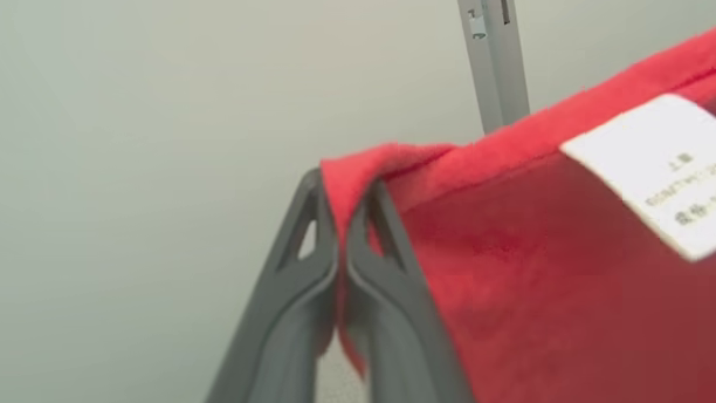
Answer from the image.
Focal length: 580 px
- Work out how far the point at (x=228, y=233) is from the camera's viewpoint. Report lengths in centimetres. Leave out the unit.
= 67.8
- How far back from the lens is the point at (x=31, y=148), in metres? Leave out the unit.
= 0.569
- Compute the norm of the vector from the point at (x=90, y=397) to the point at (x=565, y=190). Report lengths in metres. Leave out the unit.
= 0.737
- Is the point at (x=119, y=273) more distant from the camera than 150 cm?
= no
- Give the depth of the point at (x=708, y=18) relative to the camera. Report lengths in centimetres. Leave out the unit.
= 76.7
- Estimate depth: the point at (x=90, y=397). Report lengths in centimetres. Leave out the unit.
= 70.9
